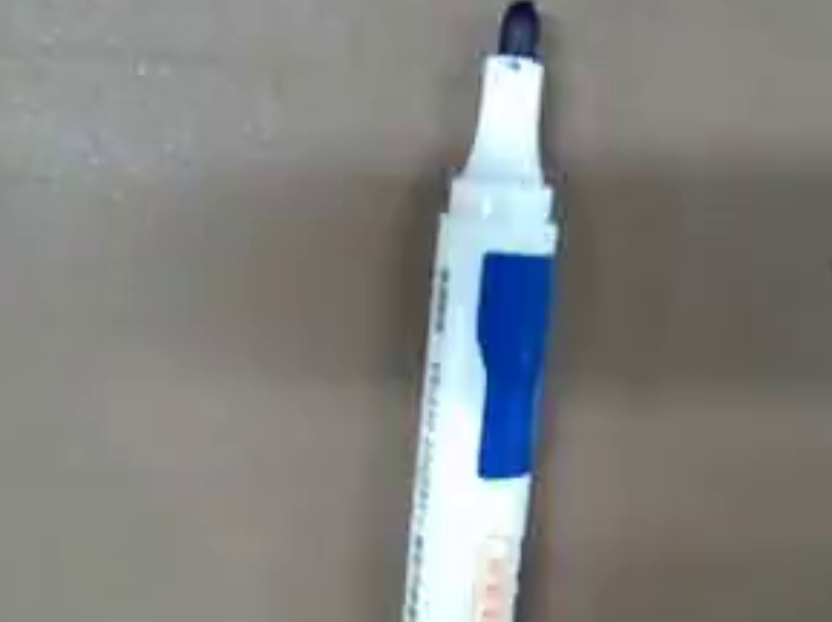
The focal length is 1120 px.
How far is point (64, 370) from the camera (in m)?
0.151
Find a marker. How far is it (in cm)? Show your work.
Position in the image: (496, 237)
Opposite edges: (412, 502), (524, 513)
Apparent size = √((524 - 412)² + (513 - 502)²) = 113 px
Real size ≈ 1.5 cm
Distance = focal length · real size / apparent size = 1120 · 1.5 / 113 = 14.9 cm
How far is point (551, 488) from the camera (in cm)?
15.3
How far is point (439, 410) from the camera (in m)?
0.141
